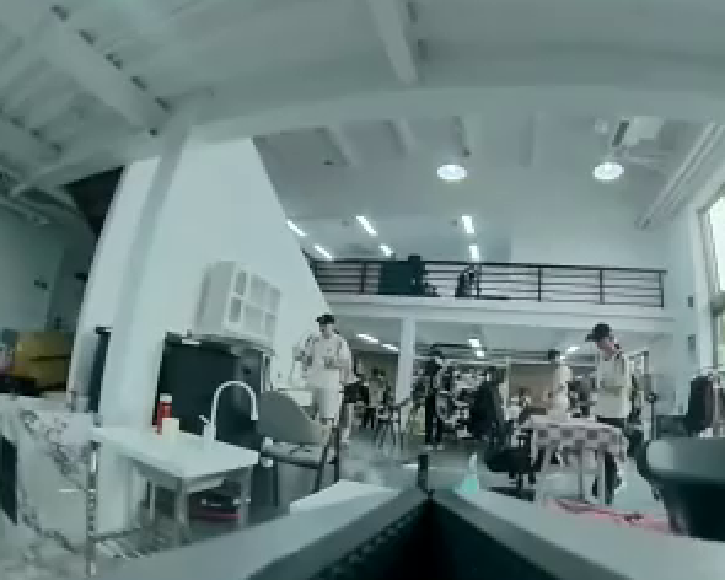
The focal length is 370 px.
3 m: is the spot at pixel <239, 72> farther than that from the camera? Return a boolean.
false
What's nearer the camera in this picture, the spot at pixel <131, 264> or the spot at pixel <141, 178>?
the spot at pixel <131, 264>
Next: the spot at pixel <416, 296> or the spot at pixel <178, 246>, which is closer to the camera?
the spot at pixel <178, 246>
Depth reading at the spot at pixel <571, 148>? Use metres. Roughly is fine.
around 5.8 m
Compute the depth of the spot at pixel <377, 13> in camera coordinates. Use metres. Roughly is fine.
around 1.4 m
